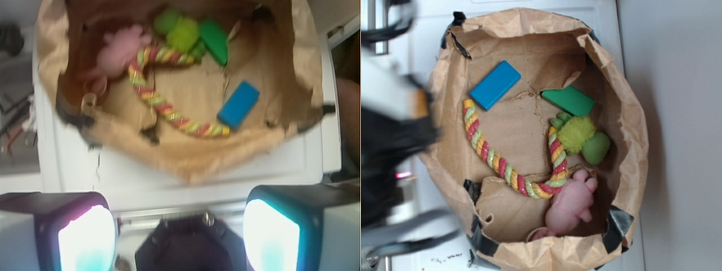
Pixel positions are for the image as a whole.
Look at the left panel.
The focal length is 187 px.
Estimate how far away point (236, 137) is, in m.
0.256
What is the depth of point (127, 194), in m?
0.266
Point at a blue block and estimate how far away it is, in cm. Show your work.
Location: (238, 104)
Endpoints: (225, 123), (252, 86)
Apparent size = √((252 - 225)² + (123 - 86)²) = 46 px
Actual size ≈ 6.5 cm
Distance = focal length · actual size / apparent size = 187 · 6.5 / 46 = 26.4 cm
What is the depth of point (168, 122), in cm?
27.1
